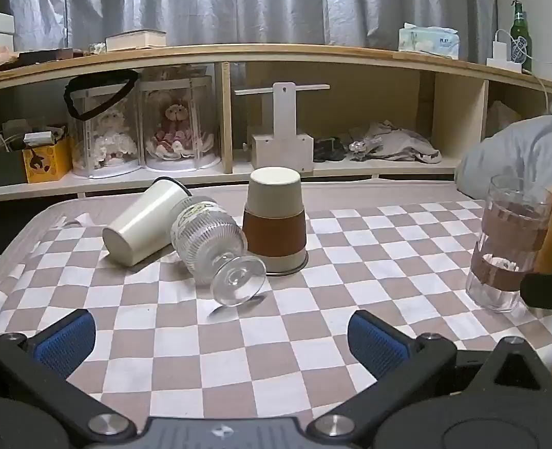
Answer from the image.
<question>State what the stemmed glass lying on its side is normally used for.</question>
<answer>It is normally used for serving drinks or desserts.</answer>
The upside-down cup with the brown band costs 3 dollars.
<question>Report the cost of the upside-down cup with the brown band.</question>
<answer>3 dollars</answer>
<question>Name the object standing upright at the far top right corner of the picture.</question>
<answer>It is a green glass bottle.</answer>
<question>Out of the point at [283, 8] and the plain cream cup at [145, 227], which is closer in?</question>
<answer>the plain cream cup at [145, 227]</answer>
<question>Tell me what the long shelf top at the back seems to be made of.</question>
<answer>Wood</answer>
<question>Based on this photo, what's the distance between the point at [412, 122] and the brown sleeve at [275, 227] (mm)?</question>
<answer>923mm</answer>
